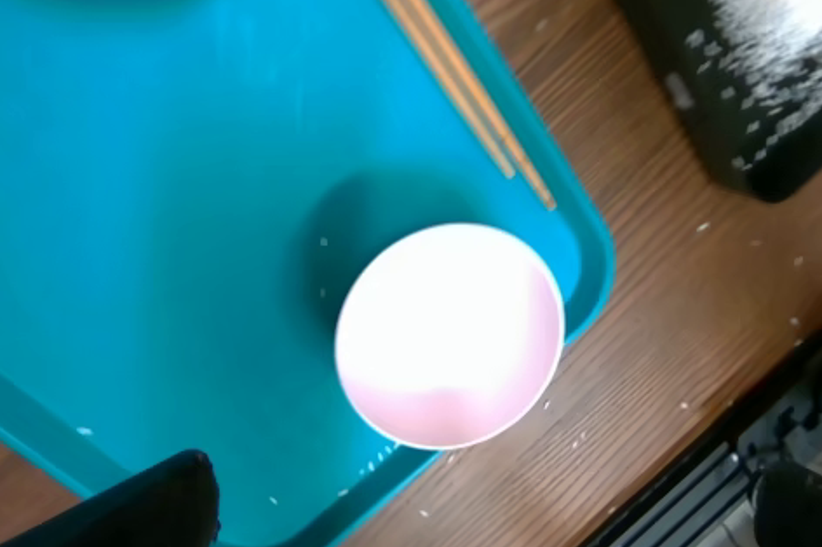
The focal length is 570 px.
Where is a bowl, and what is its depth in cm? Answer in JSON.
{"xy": [450, 323], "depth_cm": 30.9}
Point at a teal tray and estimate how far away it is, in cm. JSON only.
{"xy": [195, 121], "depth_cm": 26.8}
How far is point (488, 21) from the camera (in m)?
0.303
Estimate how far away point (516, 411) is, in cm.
31.2
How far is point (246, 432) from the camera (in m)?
0.311
